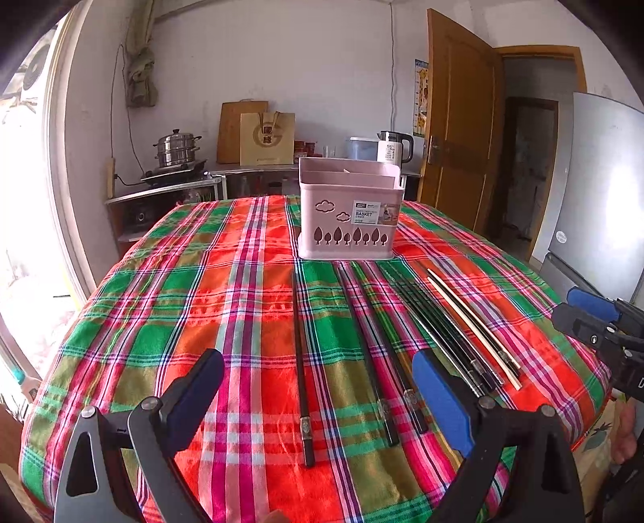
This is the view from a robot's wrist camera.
How much distance lies between point x=417, y=141 and point x=314, y=380, point to point in inches?
78.1in.
How far back from the lens is point x=214, y=87 in inches?
45.5in.
Along the viewing direction, how far away is point x=231, y=157 in inches?
55.4in.
Work out how far point x=515, y=214 is from the camera's viewpoint. (Unit: inches)
108.0in.
How far is point x=314, y=380 from me, looking through this camera in inches?
7.4in.
Give me the depth of point x=209, y=178. (Unit: inches)
43.3in.
Work out how far point x=432, y=435 is from the camera's viewpoint. (Unit: inches)
5.6in.
Depth estimate for point x=417, y=141, please. (Unit: inches)
62.7in.
